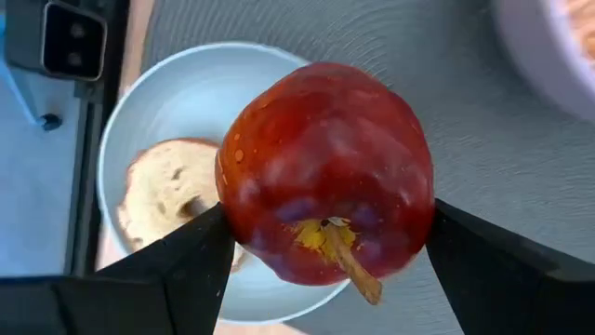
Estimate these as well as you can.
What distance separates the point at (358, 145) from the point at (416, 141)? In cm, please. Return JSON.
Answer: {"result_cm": 2.0}
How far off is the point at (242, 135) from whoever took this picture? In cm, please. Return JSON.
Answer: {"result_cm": 8.4}
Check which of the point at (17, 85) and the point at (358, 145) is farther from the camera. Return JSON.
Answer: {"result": "point at (17, 85)"}
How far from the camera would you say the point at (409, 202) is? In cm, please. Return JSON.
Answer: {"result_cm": 8.0}
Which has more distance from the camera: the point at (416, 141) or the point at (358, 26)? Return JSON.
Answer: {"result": "point at (358, 26)"}
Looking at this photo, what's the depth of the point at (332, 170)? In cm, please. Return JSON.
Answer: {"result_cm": 7.4}
